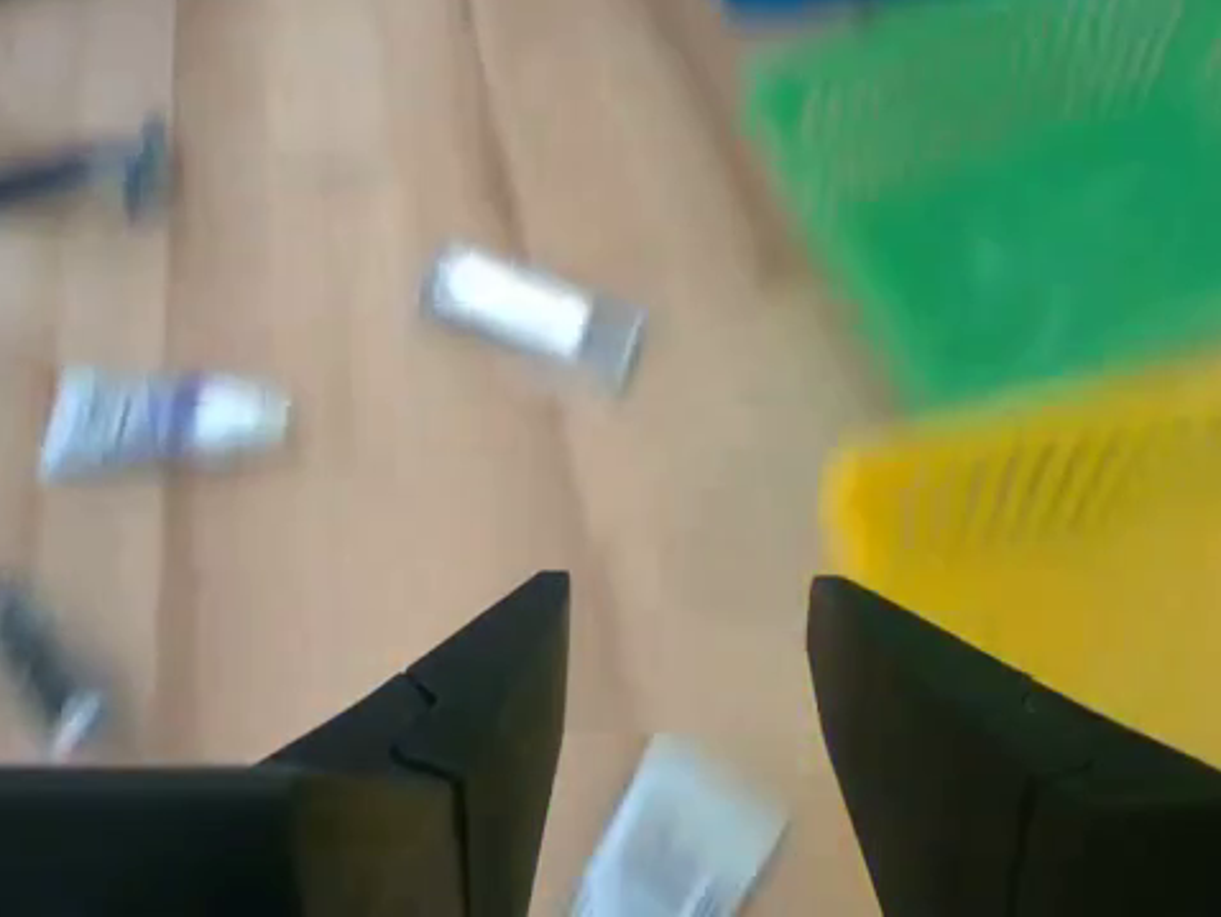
Q1. Is the toothpaste tube at pixel (x=131, y=420) on the right-hand or left-hand side of the foil tube at pixel (x=494, y=300) in this picture?
A1. left

Q2. Is the foil tube at pixel (x=494, y=300) too wide to grasp if the fingers open to 1 cm? True or false?
A2. true

